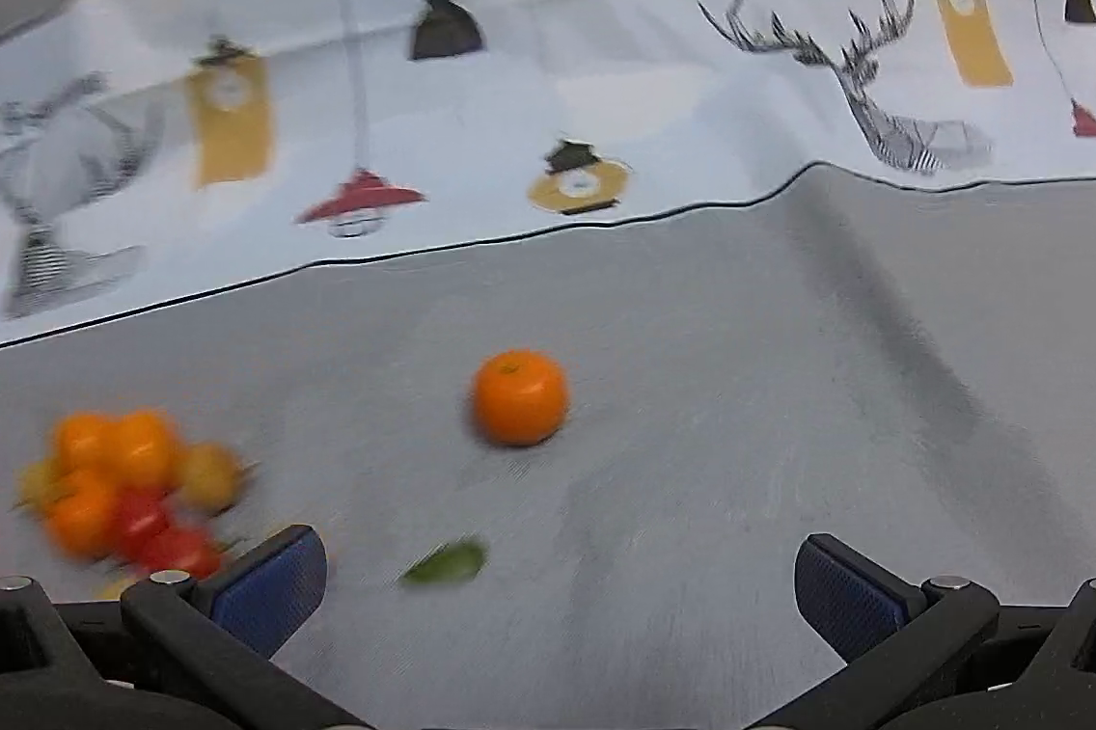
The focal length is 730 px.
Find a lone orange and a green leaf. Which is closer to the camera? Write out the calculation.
Lone orange: pixel (521, 394), depth ≈ 27.6 cm
Green leaf: pixel (446, 563), depth ≈ 24.7 cm
Compare the depths: 24.7 < 27.6
Closer to the camera: green leaf
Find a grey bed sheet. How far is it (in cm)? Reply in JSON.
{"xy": [859, 394], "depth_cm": 28.4}
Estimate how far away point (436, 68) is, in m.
0.494
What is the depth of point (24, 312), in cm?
38.9
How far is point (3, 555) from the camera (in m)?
0.254
